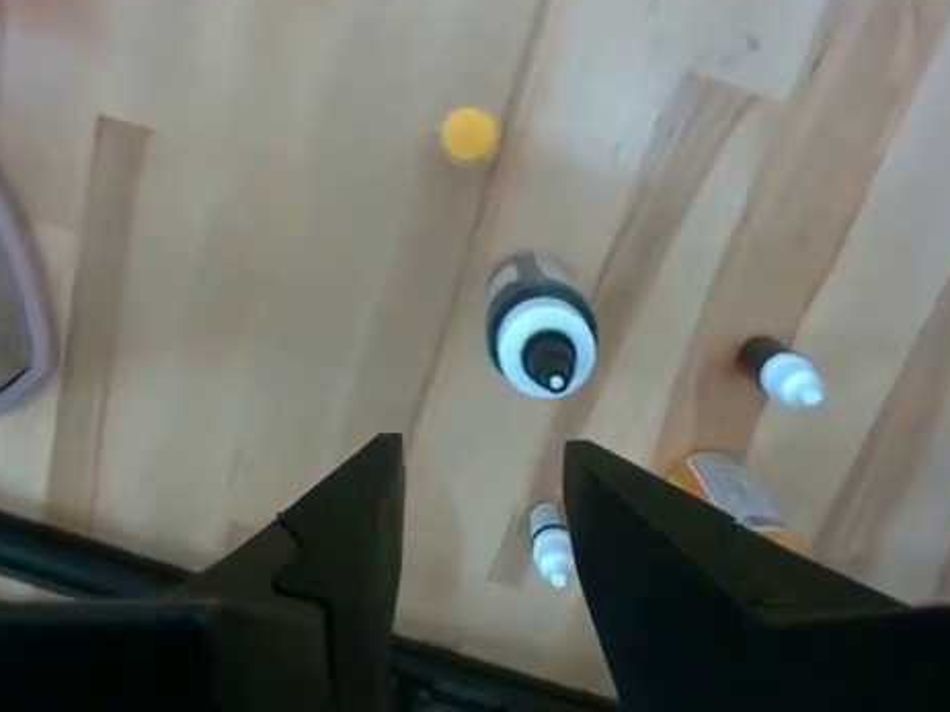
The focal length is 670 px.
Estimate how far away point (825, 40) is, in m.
0.243
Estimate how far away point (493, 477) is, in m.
0.301
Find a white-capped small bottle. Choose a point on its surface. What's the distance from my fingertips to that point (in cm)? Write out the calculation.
Where the fingertips would meet: at (486, 465), depth ≈ 11.0 cm
White-capped small bottle: at (784, 372), depth ≈ 24.2 cm
Ahead = object depth - fingertip depth = 24.2 - 11.0 = 13.2 cm
Right of the fingertips ≈ 12.2 cm
Down from the fingertips ≈ -1.1 cm
Distance = sqrt(ahead^2 + right^2 + down^2) = sqrt(13.2^2 + 12.2^2 + (-1.1)^2) = 18.0 cm
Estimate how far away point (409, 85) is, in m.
0.261
